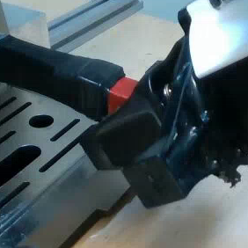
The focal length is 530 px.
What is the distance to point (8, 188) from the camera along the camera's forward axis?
35.7 cm

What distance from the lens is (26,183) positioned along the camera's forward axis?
363mm

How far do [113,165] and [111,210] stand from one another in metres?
0.15

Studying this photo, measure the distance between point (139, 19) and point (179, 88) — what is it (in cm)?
53.4

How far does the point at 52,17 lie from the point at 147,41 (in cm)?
14.5

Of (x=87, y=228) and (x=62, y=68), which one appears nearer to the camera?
(x=62, y=68)

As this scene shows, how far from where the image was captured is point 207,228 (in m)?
0.40

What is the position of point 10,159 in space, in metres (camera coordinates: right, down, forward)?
(-0.080, 0.026, 0.386)

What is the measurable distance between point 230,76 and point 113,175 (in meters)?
0.19

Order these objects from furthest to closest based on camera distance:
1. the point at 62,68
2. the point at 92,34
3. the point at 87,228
1. the point at 92,34
2. the point at 87,228
3. the point at 62,68

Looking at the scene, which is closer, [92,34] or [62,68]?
[62,68]

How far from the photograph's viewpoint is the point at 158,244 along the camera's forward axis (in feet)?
1.27

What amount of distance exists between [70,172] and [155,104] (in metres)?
0.15

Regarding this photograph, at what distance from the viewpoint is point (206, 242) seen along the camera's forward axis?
388 mm

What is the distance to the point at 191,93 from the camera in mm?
216

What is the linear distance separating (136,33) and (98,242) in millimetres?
373

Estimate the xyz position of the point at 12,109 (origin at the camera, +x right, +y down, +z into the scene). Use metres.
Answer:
(-0.088, -0.011, 0.437)

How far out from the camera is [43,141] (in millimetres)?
400

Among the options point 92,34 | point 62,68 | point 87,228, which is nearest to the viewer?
point 62,68

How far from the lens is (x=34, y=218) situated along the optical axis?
341 mm

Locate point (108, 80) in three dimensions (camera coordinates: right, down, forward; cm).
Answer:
(-0.7, -2.1, 26.7)

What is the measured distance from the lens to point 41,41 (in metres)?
0.55
